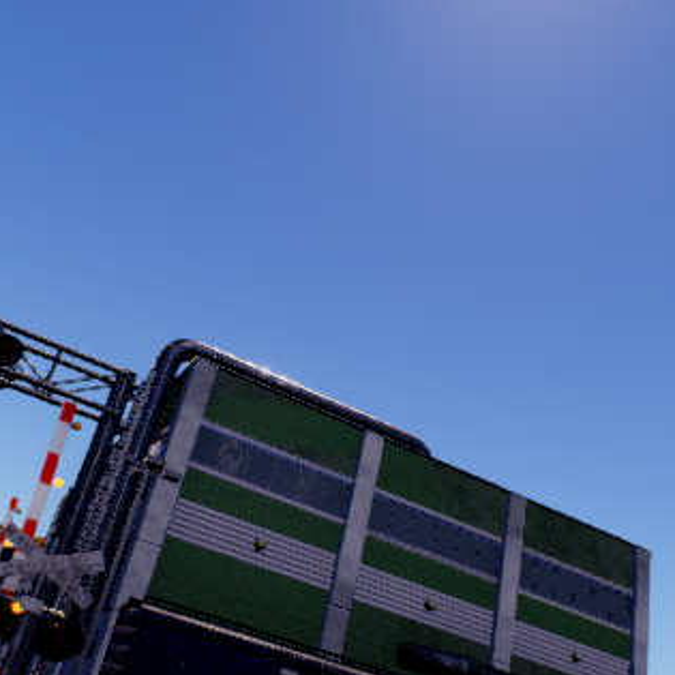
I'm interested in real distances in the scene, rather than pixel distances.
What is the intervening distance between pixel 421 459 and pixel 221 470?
9465mm

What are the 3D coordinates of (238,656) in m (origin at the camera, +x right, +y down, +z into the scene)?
(-2.85, 9.32, 18.84)

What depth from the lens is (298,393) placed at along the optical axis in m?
29.8

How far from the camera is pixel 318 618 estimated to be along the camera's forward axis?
84.5 feet

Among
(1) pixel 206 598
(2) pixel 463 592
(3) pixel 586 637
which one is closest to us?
(1) pixel 206 598

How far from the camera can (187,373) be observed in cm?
2747

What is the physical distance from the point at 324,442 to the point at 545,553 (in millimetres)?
12244

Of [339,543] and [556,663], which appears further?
[556,663]

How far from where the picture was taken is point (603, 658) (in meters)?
31.8

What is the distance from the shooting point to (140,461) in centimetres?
2529

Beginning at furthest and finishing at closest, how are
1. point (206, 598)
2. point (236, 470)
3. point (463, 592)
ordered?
point (463, 592), point (236, 470), point (206, 598)

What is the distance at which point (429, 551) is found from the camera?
1154 inches

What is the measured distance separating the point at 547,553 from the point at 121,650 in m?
21.3

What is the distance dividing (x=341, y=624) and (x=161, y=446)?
10.2 m

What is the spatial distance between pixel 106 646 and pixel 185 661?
509 cm

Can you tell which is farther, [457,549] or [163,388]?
[457,549]

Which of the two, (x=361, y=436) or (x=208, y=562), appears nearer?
(x=208, y=562)

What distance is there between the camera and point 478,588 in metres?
29.9

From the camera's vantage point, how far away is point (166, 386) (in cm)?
2689

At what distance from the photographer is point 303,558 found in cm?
2634

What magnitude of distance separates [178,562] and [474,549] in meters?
13.7

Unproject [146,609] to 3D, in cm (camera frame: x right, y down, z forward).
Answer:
(-530, 767, 1801)

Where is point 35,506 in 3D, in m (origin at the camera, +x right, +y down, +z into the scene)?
(-5.51, 3.16, 11.78)
